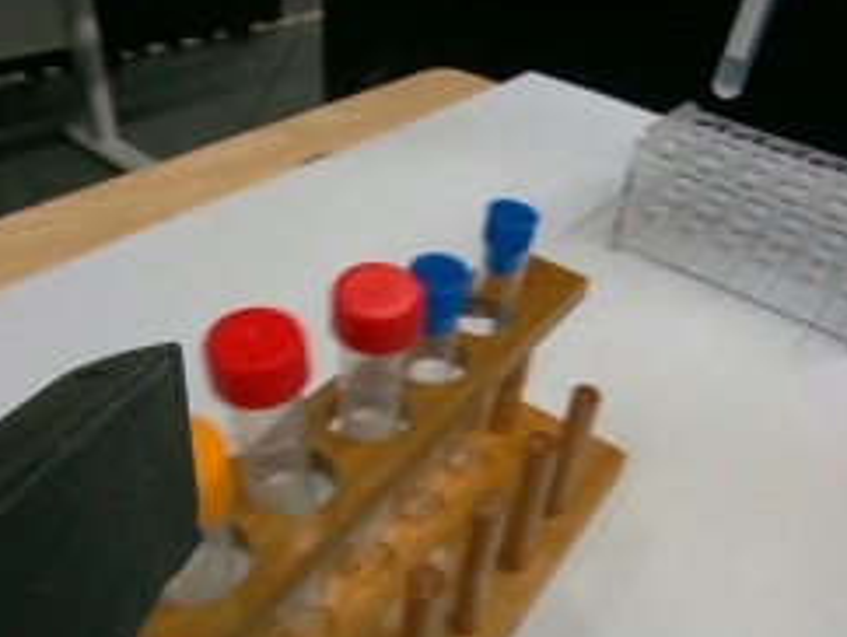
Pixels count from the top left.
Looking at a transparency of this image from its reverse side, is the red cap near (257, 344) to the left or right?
right
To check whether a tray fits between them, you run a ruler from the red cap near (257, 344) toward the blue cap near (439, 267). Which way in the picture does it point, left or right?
right
